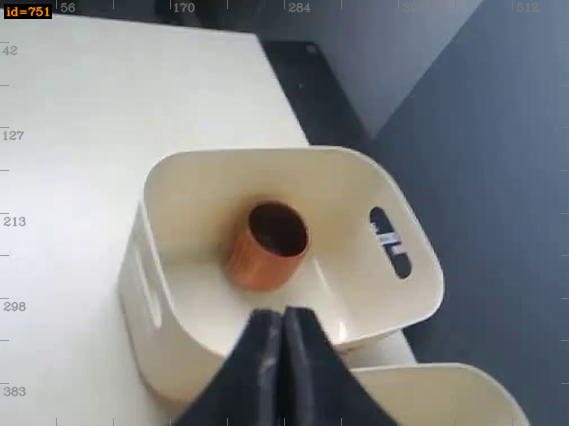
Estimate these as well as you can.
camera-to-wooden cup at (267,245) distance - 22 in
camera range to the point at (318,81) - 47 in
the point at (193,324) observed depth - 20 in
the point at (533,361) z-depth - 32 in
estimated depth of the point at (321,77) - 48 in
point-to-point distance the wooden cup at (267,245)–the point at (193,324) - 4 in
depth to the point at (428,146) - 39 in
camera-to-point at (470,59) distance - 35 in
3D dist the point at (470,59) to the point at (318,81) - 15 in
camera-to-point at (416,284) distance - 19 in
